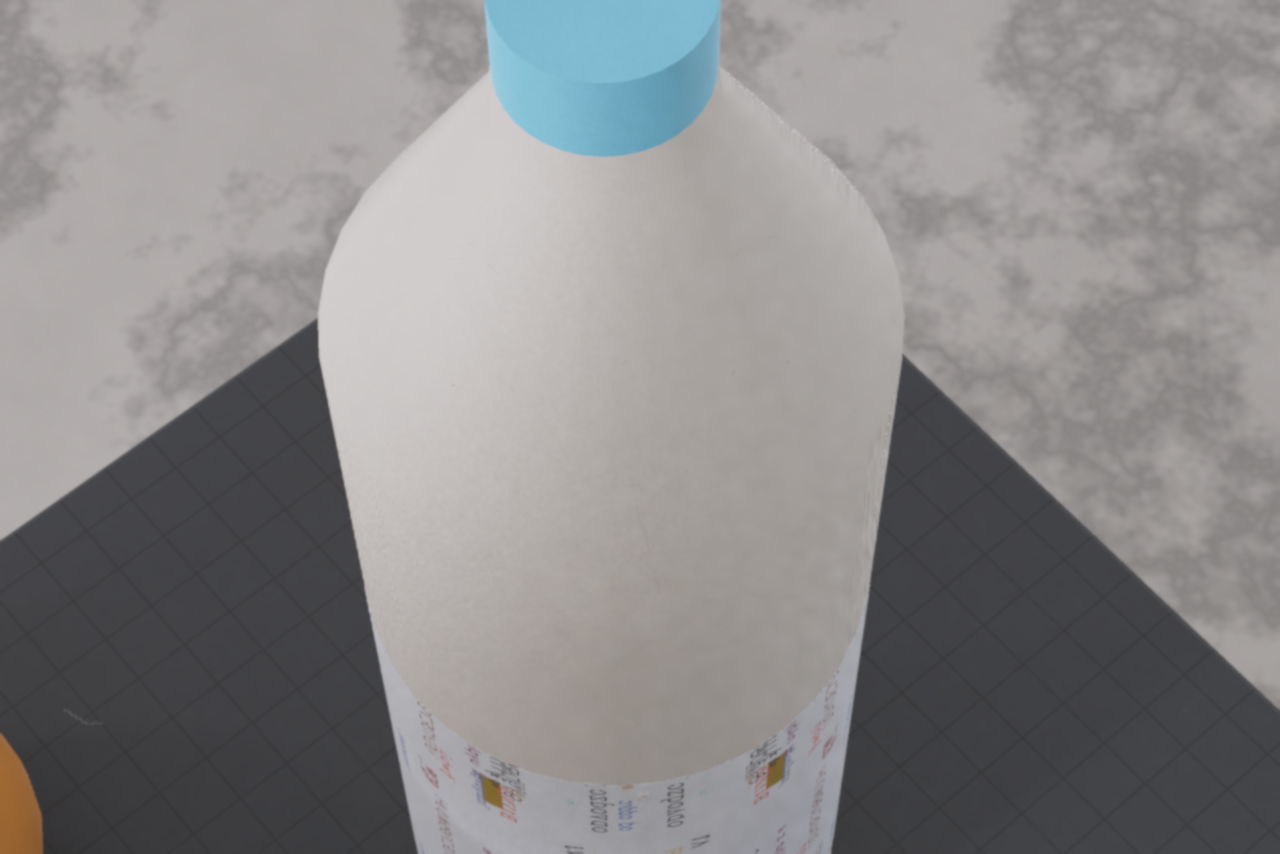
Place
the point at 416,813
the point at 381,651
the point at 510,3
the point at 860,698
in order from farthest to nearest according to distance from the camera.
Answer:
the point at 860,698
the point at 416,813
the point at 381,651
the point at 510,3

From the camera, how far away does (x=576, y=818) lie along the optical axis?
49.1 cm

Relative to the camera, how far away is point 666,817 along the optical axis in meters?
0.491

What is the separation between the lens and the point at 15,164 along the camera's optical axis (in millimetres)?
1674

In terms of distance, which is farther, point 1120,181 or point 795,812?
point 1120,181

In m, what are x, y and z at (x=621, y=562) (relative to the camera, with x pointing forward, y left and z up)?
(0.408, 0.003, -0.019)

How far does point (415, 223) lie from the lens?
0.401 metres

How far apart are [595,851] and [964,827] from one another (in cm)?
15.7

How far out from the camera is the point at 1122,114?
66.44 inches

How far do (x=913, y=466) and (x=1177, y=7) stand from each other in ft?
3.629

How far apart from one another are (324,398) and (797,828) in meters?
0.208

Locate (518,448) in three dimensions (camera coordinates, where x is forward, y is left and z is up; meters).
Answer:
(0.400, 0.017, -0.003)

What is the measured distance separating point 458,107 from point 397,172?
22 mm

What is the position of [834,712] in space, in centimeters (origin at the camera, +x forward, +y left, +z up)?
(50.4, -3.4, -5.0)

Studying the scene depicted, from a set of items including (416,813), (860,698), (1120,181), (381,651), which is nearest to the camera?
(381,651)

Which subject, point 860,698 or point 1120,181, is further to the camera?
point 1120,181

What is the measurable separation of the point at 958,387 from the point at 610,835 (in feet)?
3.673

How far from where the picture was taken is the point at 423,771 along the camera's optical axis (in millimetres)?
517

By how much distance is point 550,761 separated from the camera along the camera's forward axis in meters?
0.472

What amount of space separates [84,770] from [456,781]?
0.565ft

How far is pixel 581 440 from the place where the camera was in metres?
0.397

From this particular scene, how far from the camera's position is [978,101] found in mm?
1693
